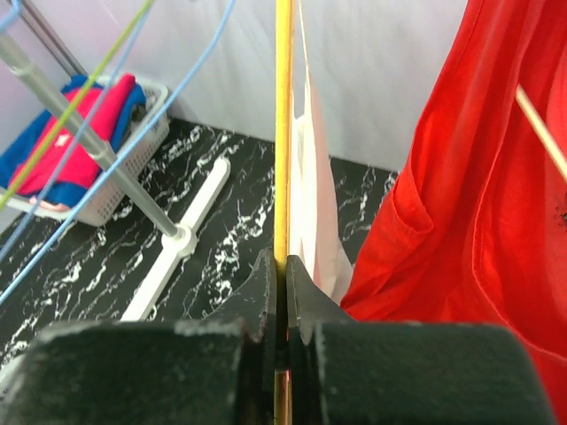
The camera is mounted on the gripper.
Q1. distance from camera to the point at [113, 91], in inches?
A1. 25.9 inches

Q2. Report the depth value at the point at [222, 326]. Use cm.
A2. 3.5 centimeters

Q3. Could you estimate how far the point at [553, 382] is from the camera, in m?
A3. 0.203 meters

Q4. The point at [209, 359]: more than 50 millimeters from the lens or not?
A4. No

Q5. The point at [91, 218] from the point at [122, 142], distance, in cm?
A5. 15.6 centimeters

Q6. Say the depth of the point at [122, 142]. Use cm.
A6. 65.3 centimeters

